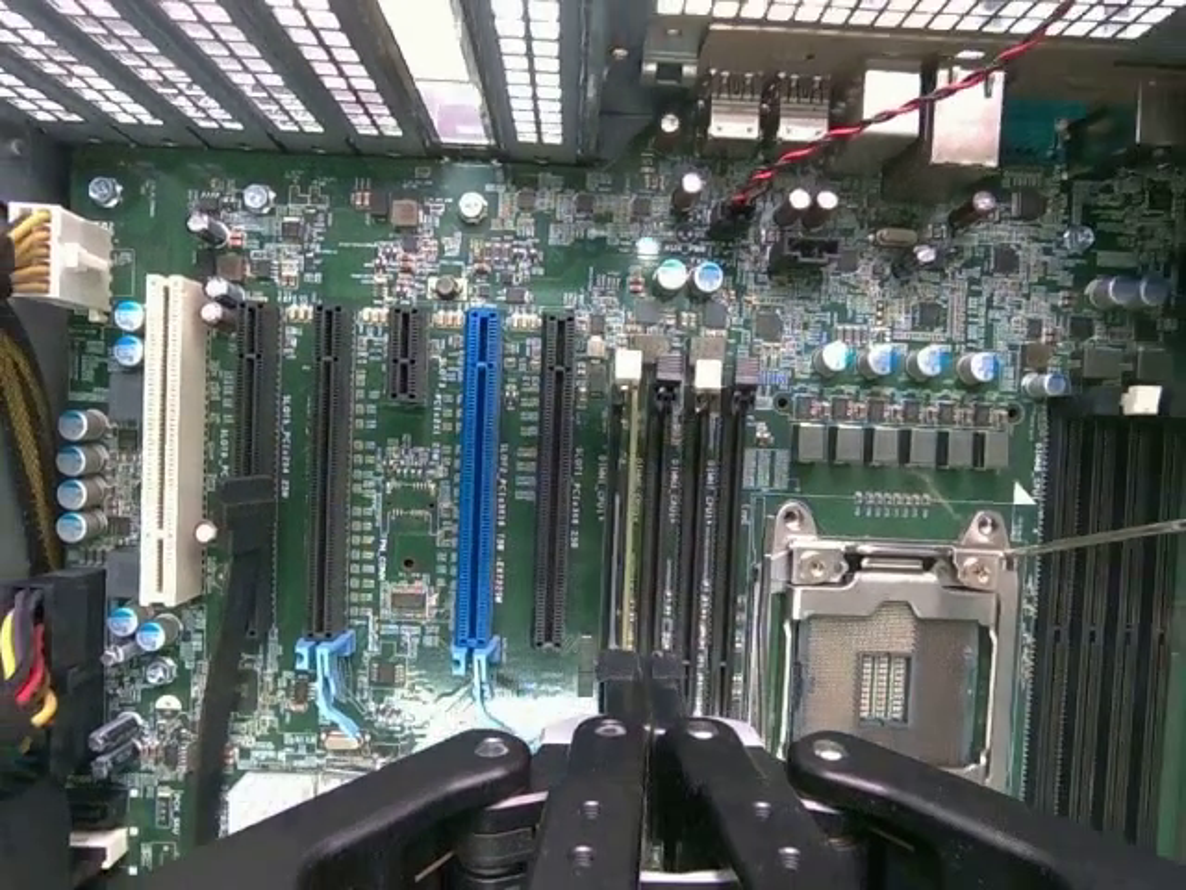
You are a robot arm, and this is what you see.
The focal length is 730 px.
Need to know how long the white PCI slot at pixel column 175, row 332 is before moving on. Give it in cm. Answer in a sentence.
The span of the white PCI slot at pixel column 175, row 332 along its longest direction is 8.5 cm.
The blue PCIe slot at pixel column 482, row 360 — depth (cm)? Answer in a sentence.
Looking through the camera, the blue PCIe slot at pixel column 482, row 360 is about 19.5 cm away.
